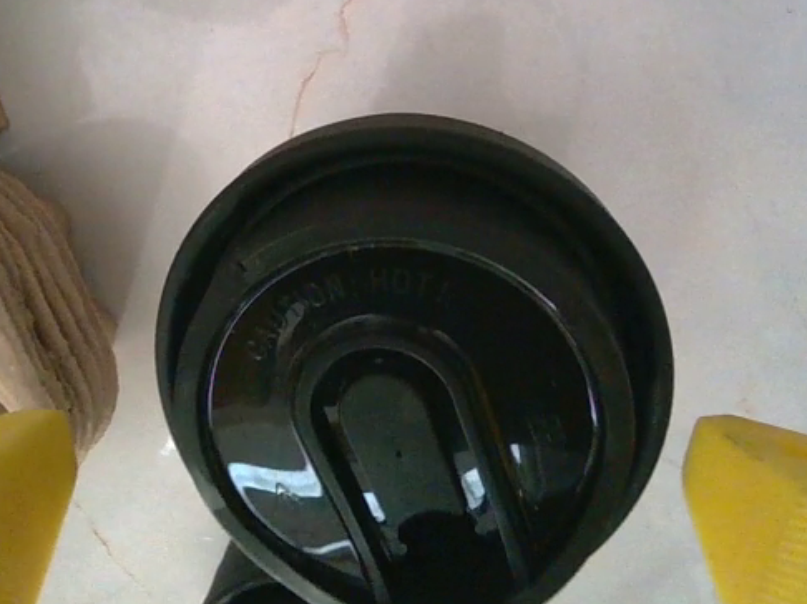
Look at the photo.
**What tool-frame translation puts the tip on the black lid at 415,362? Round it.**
right: 1 centimetre; up: 1 centimetre; forward: 1 centimetre

